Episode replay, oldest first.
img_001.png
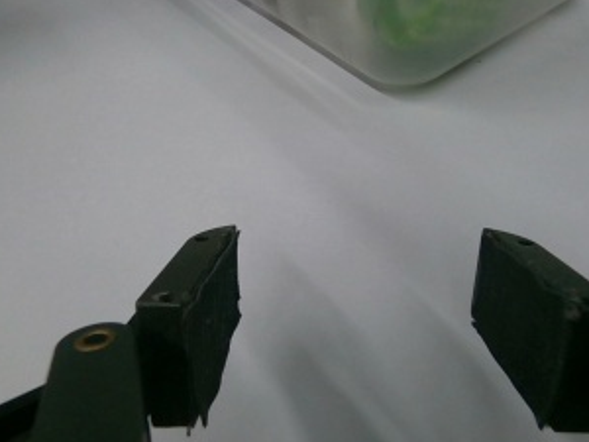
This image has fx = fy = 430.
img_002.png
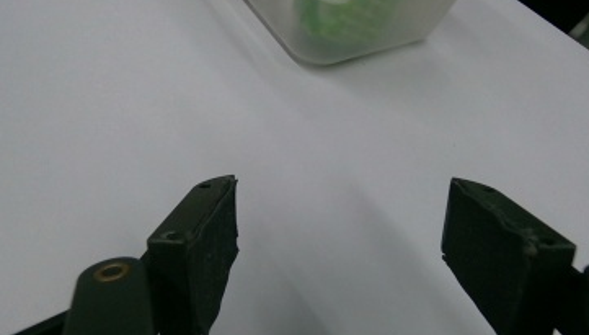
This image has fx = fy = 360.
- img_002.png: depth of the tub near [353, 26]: 20.2 cm.
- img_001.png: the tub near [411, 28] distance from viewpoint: 14.9 cm.
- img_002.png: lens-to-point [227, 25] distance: 23.2 cm.
